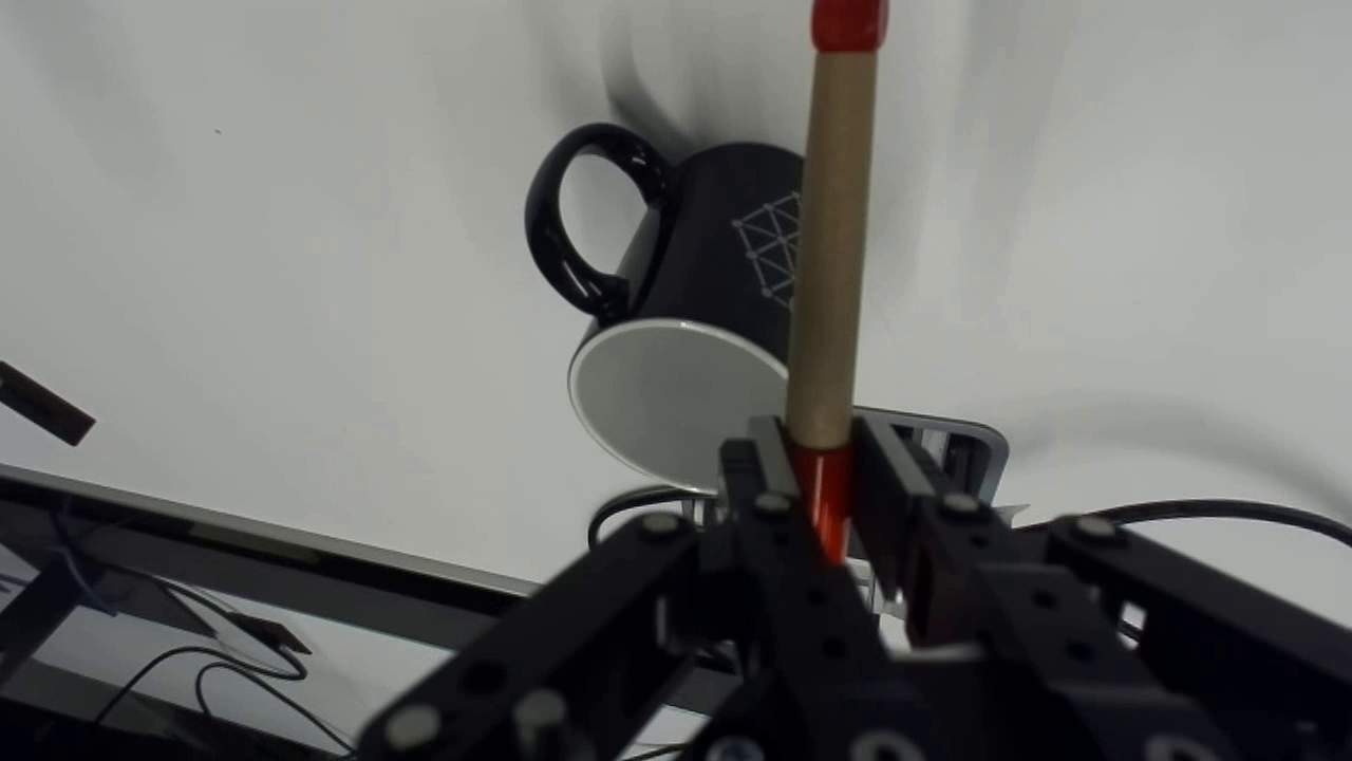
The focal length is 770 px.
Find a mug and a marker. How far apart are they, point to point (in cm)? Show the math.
Mug: pixel (709, 253), depth ≈ 24.2 cm
Marker: pixel (834, 234), depth ≈ 14.9 cm
Gap in the image plane ≈ 2.3 cm
Depth gap = 24.2 − 14.9 = 9.3 cm
Distance = √(gap in the image plane² + depth gap²) = √(2.3² + 9.3²) = 9.6 cm
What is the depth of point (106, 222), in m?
0.413
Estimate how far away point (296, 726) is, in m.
1.241
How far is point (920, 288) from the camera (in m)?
0.304
